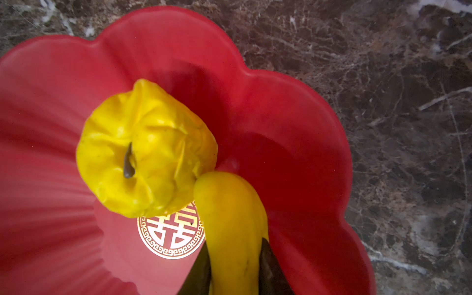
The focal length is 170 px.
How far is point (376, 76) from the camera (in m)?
0.13
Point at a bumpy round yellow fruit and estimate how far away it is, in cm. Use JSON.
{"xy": [145, 148], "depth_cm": 7.1}
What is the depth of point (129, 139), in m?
0.07
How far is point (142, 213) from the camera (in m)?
0.08
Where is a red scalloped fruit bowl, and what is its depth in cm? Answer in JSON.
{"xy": [293, 153], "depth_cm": 10.4}
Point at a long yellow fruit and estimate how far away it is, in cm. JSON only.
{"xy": [229, 217], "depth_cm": 7.8}
